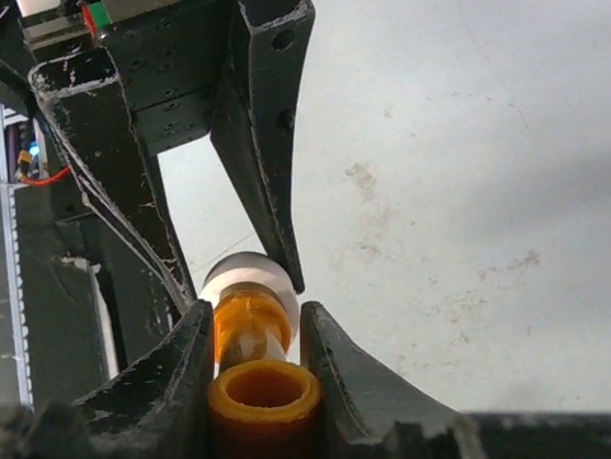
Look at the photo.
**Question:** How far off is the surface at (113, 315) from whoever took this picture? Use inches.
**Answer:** 16.8

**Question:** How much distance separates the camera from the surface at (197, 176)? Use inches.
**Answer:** 18.5

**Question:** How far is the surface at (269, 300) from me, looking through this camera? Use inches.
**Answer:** 7.0

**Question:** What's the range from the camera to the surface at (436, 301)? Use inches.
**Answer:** 16.7

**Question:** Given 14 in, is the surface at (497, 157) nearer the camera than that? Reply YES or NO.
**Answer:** NO

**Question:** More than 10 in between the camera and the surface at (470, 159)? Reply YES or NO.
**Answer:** YES

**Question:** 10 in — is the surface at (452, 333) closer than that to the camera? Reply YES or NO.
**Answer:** NO

